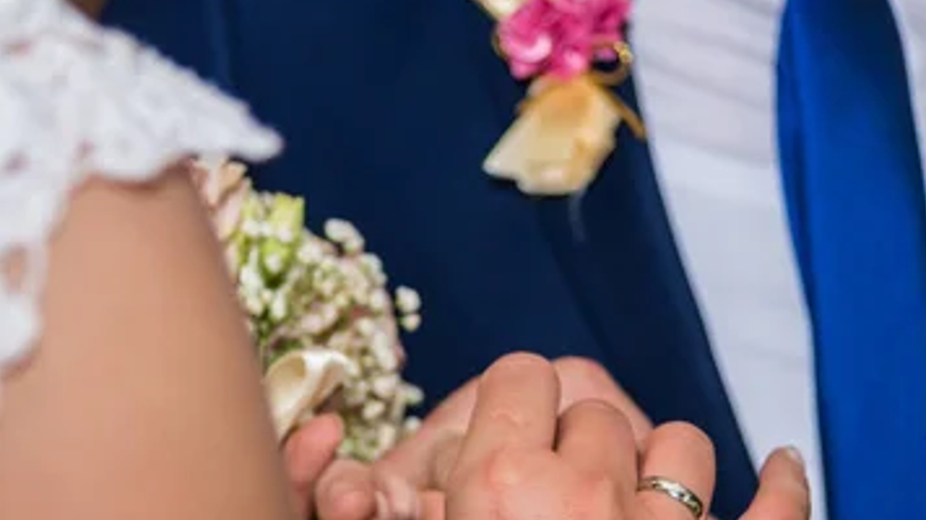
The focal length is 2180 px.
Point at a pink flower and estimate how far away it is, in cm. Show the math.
Position in the image: (563, 29)
Edges: (505, 55), (628, 3)
Apparent span = sqrt((628 - 505)^2 + (55 - 3)^2) = 134 px
Actual span ≈ 3.9 cm
Distance = focal length * actual span / apparent span = 2180 * 3.9 / 134 = 63.4 cm
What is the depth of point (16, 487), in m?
0.350
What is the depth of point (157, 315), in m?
0.356
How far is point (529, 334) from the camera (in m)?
0.645
